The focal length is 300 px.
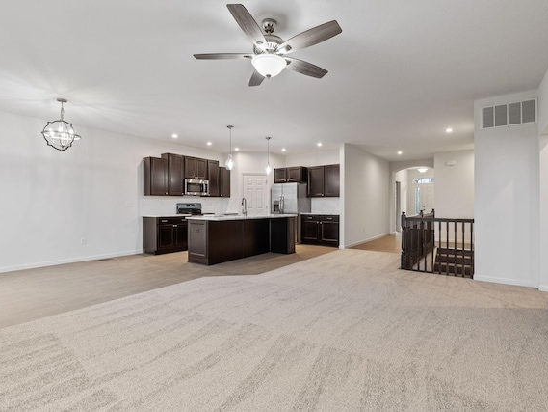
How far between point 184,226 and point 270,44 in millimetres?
5507

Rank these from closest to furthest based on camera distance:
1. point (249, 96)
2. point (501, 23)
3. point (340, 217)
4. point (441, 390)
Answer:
point (441, 390) → point (501, 23) → point (249, 96) → point (340, 217)

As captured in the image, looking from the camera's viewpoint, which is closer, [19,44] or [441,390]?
[441,390]

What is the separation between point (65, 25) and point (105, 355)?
2.81 m

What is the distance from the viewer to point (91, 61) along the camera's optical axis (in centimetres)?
332

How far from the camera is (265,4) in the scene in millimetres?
2367

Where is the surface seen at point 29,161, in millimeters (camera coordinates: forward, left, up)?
(5347, 4364, 789)

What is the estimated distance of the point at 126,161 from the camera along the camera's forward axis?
265 inches

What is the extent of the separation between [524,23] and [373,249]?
5.71m

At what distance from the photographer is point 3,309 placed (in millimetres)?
3297

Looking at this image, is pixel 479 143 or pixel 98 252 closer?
pixel 479 143

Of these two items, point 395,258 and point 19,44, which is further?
point 395,258

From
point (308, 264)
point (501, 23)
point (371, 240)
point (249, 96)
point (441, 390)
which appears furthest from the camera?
point (371, 240)

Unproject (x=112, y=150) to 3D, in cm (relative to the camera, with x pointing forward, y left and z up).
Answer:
(648, 350, 121)

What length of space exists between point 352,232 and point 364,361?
251 inches

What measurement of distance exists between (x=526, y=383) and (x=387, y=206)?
9.58 meters

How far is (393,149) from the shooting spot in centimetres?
848

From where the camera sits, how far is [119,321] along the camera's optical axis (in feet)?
9.51

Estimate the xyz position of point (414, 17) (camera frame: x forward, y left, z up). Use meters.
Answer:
(2.55, -1.19, 1.59)

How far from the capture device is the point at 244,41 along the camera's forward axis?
2929 mm

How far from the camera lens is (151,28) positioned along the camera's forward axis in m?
2.72

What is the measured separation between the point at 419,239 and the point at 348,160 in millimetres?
2876

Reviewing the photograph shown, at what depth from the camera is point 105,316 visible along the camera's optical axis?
3.02 meters
